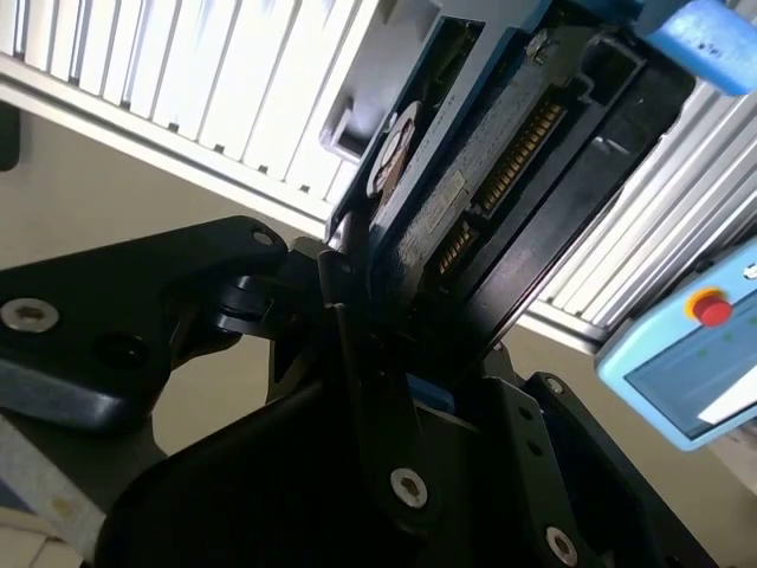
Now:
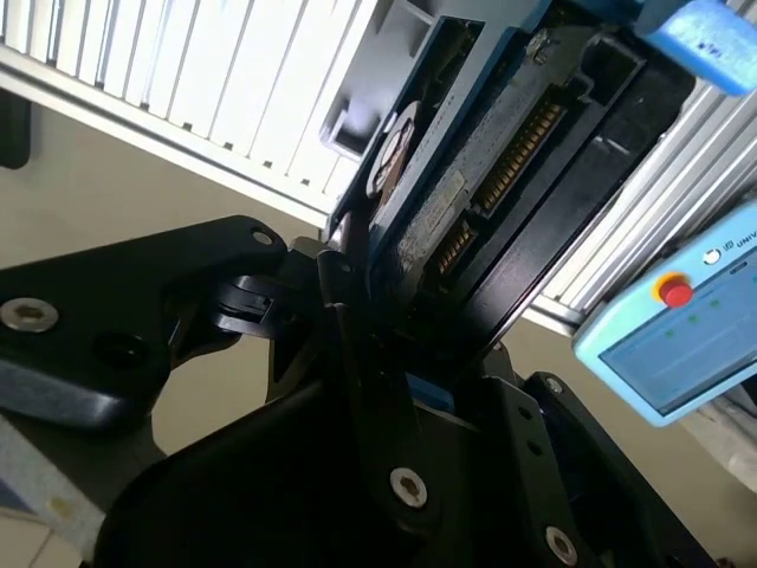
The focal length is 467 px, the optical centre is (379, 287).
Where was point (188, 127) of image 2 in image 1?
[174, 128]
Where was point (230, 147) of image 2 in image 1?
[220, 150]
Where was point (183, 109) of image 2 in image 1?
[167, 108]
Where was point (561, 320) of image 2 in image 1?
[581, 337]
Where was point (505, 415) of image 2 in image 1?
on the gripper
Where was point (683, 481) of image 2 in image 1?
[692, 489]
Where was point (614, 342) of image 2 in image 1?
[642, 362]
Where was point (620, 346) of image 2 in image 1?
[648, 366]
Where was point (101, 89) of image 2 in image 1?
[76, 86]
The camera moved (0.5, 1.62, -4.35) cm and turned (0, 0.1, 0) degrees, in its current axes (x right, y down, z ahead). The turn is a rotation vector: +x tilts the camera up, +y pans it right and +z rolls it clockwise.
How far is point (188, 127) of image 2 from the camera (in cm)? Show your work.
Match in image 1: (174, 128)
Lens distortion: small
Corrected for the turn = (174, 128) rotated by (0, -0.1, 0) degrees = (173, 128)
Shift in x = 173 − 188 = -15 px
Pixels from centre = 173 − 379 = -206 px
Depth = (focal length × move right − pixels from centre × move ahead) / shift = (467 × 0.5 − (-206) × (-4.35)) / (-15) = (233.5 − 896.1) / (-15) = -662.6 / (-15) = 44.2 cm
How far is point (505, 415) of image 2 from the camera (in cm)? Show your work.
Match in image 1: it moves with the camera, so can't triangulate
Estimated depth ≈ 9.0 cm
